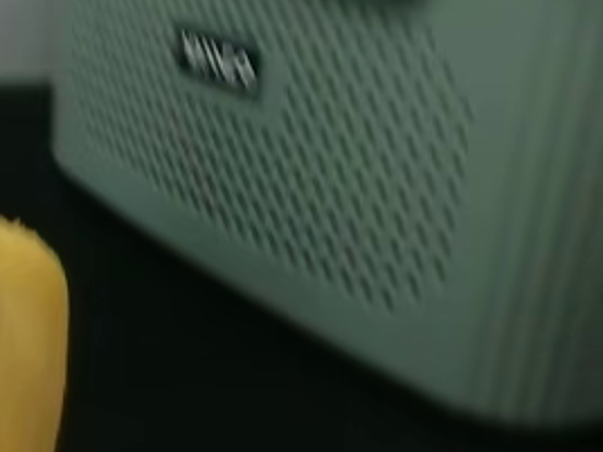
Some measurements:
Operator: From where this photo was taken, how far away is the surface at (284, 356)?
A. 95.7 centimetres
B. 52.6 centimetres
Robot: B. 52.6 centimetres
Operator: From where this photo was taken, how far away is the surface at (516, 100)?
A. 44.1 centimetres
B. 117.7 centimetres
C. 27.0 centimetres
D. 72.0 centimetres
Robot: A. 44.1 centimetres
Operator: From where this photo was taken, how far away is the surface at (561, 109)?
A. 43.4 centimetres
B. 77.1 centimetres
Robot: A. 43.4 centimetres
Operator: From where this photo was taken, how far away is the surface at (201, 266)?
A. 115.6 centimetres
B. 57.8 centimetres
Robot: B. 57.8 centimetres
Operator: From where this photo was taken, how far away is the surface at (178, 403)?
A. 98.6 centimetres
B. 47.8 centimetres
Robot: B. 47.8 centimetres
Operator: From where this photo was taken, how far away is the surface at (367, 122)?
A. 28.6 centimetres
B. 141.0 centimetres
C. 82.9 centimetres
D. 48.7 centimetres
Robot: D. 48.7 centimetres
